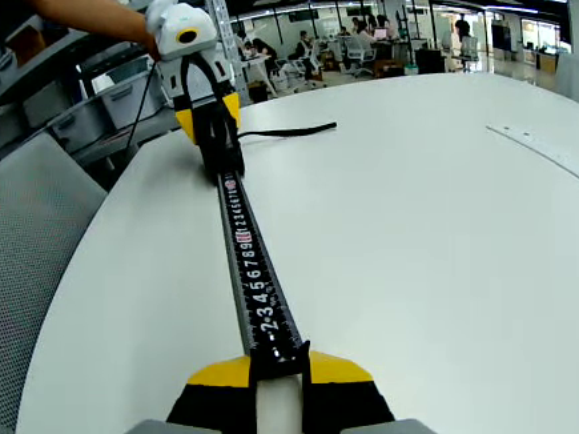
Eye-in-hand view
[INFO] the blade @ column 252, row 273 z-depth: 0.17 meters
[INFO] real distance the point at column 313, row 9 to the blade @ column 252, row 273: 6.76 meters
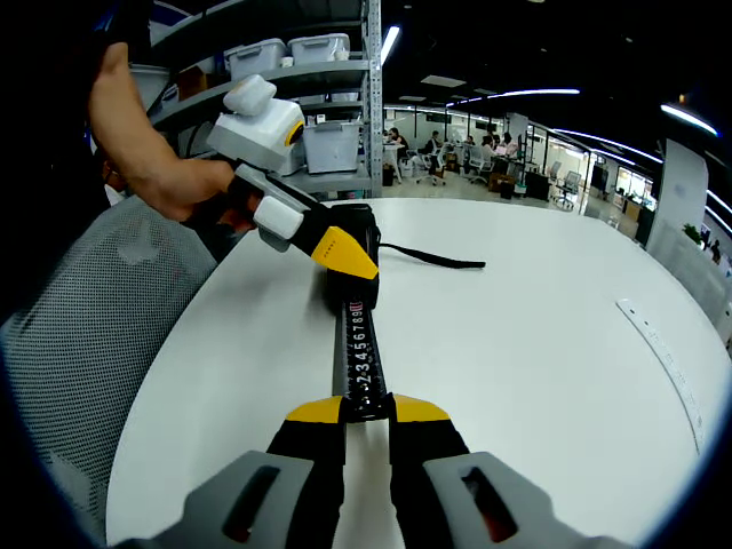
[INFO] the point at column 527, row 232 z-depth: 0.40 meters
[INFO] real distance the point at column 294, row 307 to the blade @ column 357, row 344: 0.11 meters
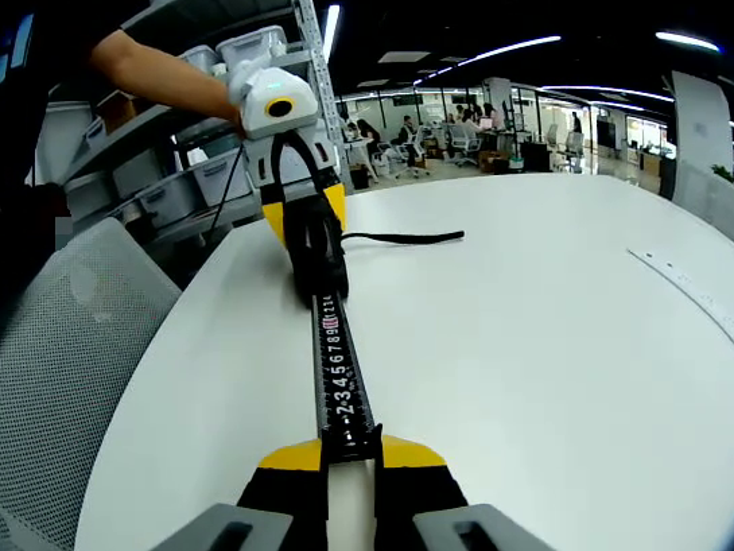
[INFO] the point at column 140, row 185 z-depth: 1.71 meters
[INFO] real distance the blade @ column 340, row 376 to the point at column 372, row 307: 0.09 meters
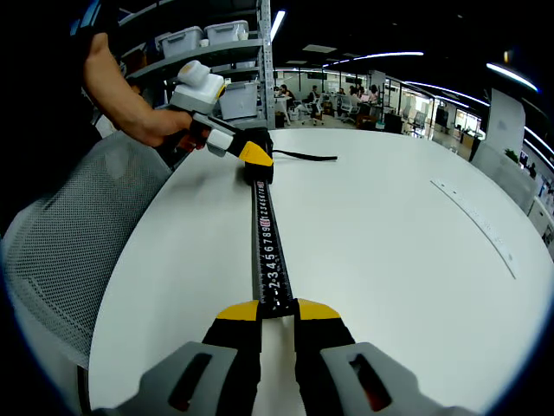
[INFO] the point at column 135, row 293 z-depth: 0.14 meters
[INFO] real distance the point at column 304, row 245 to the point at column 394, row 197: 0.18 meters
